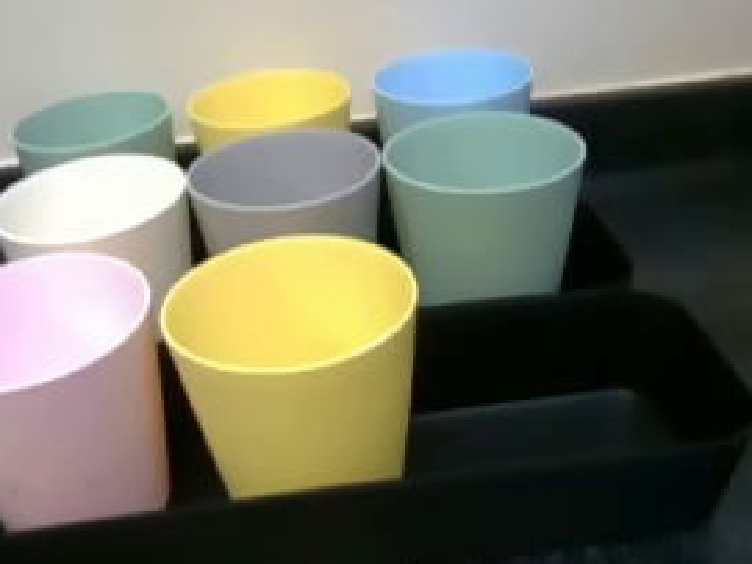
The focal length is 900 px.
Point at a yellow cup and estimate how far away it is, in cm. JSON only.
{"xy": [287, 312], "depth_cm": 30.0}
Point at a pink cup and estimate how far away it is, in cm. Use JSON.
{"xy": [29, 340], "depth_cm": 29.8}
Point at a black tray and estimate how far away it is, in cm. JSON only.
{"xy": [584, 401], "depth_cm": 34.3}
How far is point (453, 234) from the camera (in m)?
0.34
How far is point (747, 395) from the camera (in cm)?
27.5
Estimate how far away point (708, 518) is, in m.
0.28
